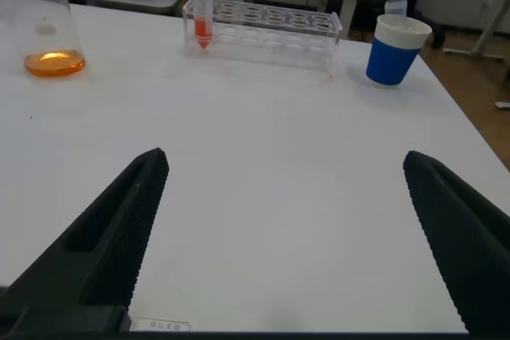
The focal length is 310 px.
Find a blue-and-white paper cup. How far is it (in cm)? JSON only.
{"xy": [402, 33], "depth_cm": 42.0}
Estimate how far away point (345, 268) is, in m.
0.251
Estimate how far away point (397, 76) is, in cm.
46.8
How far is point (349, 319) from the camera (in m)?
0.222
